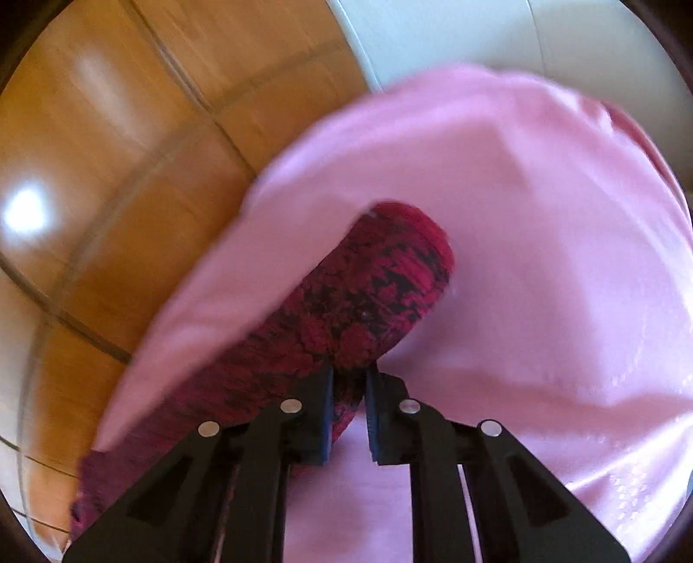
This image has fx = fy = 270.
Q1. The spot at <542, 260>: more than 300 mm from the lens or not?
A1. no

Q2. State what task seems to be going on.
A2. The gripper seems to be handling a piece of fabric, perhaps to fold or move it.

Q3. From this vantage point, how far off is the surface at <208, 114>? Report lengths in mm.
A3. approx. 329 mm

Q4. Could you estimate how far the surface at <215, 322> is from the camera? Report lengths in mm.
A4. approx. 234 mm

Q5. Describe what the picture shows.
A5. A black two-fingered gripper is at a dark red and black patterned cloth, with pink fabric behind it and shiny brown tiles to the left.

Q6. Measure how far the spot at <542, 260> and the surface at <322, 498> are from each other. Report lengths in mm.
A6. approx. 190 mm

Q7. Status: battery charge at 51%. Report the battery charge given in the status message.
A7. 51%

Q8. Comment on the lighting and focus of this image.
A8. The image is softly blurred in places, with a bright glare spot on the brown tiles at the left.

